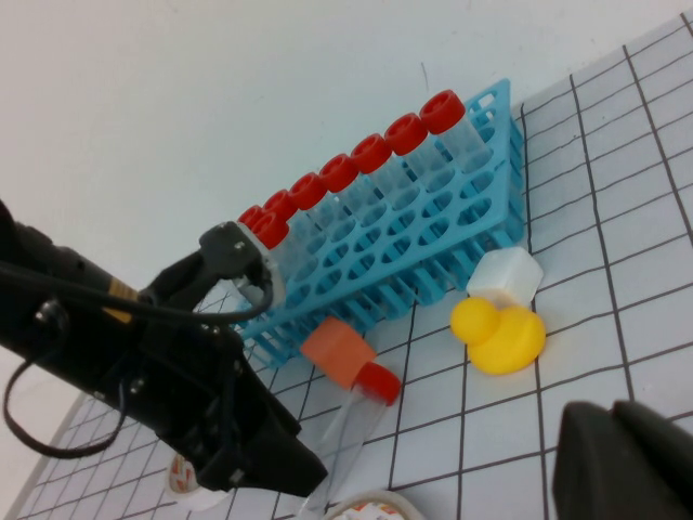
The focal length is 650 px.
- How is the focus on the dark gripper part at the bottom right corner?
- Blurry, out of focus
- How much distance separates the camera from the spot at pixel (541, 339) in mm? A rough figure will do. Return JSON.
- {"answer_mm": 363}
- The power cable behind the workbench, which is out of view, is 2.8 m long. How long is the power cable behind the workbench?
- 2.8 m
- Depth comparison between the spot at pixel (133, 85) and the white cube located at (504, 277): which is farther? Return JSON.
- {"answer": "spot at pixel (133, 85)"}
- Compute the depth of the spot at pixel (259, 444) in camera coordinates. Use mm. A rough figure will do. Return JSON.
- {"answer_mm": 340}
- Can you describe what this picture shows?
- A black robotic gripper is near a red-capped clear tube on a white gridded surface, with a blue rack of similar tubes, a yellow rubber duck and small blocks nearby.
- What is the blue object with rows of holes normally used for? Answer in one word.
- Holding
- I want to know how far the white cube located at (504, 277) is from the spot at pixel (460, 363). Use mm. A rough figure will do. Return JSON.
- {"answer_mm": 59}
